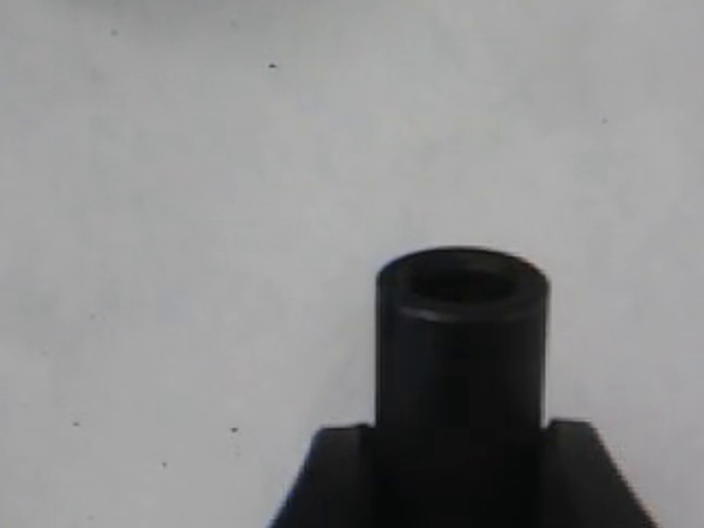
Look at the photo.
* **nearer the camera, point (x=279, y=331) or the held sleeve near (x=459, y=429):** The held sleeve near (x=459, y=429).
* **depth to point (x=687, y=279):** 0.286 m.
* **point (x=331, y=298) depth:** 0.313 m.
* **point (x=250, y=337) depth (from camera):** 0.319 m.
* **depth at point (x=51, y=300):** 0.336 m.
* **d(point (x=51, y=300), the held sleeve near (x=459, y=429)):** 0.252 m.
